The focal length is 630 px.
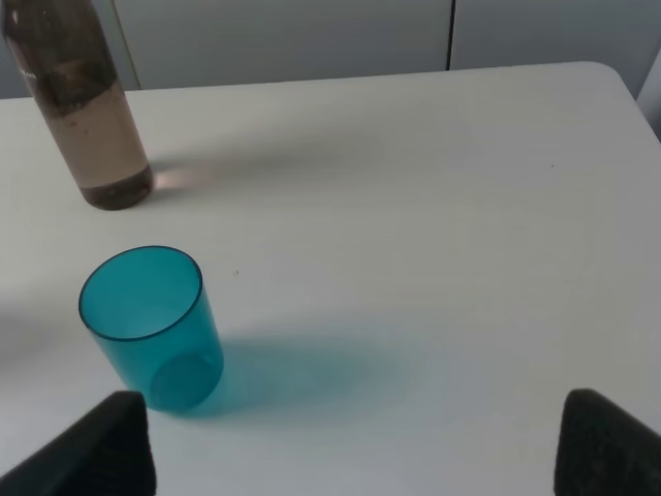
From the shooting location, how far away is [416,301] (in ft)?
1.525

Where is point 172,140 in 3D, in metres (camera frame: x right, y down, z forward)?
(-0.158, -0.108, 0.624)

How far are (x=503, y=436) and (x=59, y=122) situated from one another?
0.390 meters

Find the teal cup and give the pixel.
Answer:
(151, 326)

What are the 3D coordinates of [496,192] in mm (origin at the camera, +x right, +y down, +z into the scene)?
(142, -49, 548)

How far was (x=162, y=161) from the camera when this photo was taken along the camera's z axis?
0.600m

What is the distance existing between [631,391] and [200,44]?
61.4cm

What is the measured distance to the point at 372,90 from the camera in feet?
2.211

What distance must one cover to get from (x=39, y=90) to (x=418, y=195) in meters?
0.309

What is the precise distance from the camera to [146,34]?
0.767 meters

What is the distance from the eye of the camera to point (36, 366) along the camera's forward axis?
0.441m

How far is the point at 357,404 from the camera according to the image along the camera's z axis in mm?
408

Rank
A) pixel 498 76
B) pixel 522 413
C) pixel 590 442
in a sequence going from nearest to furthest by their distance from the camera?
pixel 590 442 < pixel 522 413 < pixel 498 76

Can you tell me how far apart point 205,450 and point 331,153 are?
30.9 cm

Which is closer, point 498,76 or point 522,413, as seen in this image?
point 522,413

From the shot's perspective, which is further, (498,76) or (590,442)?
(498,76)

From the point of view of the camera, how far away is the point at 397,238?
0.514 metres

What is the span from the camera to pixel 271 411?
0.408m
